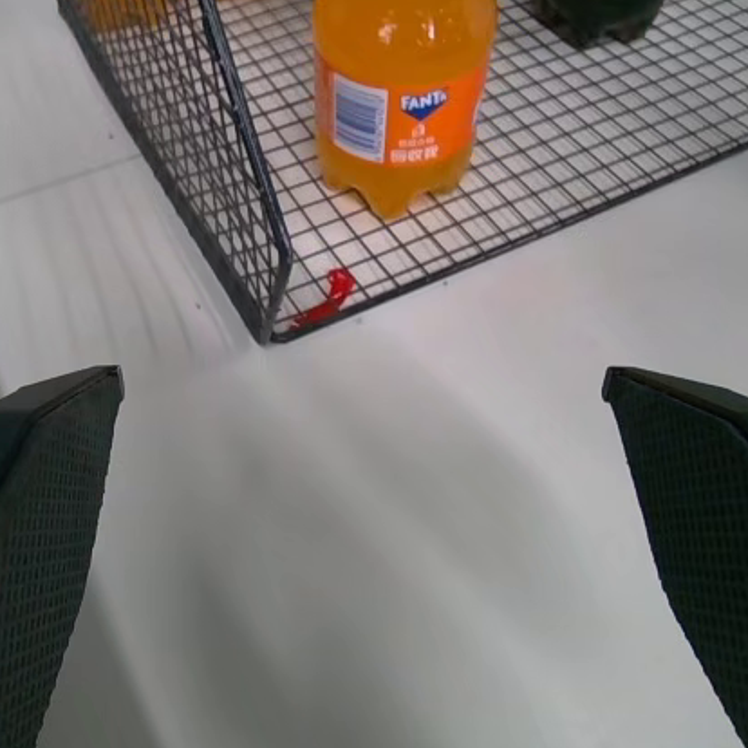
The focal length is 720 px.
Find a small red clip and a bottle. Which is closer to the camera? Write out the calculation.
Small red clip: at (340, 277), depth ≈ 27.0 cm
Bottle: at (403, 2), depth ≈ 21.8 cm
Depths: 21.8 < 27.0
Answer: bottle
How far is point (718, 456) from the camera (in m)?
0.077
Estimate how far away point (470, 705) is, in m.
0.182
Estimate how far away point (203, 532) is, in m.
0.212
